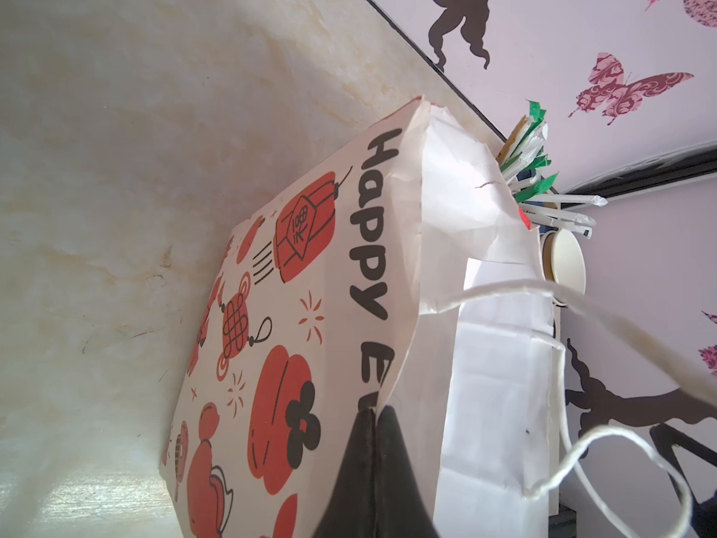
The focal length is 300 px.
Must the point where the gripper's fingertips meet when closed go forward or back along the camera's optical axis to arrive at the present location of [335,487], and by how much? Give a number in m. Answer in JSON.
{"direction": "back", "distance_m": 0.030}

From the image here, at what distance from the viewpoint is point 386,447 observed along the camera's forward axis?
7.6cm

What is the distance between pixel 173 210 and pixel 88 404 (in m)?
0.161

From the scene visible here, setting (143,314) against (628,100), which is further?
(628,100)

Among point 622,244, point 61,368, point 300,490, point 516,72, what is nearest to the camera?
point 300,490

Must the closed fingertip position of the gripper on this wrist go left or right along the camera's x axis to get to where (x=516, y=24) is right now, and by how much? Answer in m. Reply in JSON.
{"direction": "right", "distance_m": 0.274}

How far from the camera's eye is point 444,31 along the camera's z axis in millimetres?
535

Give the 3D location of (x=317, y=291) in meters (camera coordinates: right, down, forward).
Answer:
(-0.017, 0.009, 0.132)

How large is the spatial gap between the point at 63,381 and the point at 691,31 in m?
0.917

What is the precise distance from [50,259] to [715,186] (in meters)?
1.113

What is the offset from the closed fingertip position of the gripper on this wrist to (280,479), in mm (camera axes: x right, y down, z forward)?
(-34, 29, 23)

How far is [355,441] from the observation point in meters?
0.079

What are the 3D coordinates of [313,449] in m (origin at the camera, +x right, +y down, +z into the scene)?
(-0.015, 0.060, 0.109)

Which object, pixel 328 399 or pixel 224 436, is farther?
pixel 224 436

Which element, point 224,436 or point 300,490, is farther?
point 224,436

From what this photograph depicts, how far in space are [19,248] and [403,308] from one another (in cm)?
29.8

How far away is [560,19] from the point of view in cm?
48.2

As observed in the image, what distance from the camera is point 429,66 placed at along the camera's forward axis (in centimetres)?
53.8

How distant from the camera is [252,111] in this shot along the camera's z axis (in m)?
0.342

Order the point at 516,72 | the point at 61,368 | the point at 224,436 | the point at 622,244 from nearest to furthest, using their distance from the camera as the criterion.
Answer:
the point at 224,436 < the point at 61,368 < the point at 516,72 < the point at 622,244

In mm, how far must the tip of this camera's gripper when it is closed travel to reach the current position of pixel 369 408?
7

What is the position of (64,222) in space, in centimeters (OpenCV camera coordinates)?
(-23.3, -3.5, 24.7)

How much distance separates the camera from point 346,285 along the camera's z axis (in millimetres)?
119

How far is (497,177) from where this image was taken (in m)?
0.182

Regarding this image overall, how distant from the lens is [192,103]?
307 mm

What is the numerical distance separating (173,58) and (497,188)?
33.1 centimetres

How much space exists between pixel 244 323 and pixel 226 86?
0.888 feet
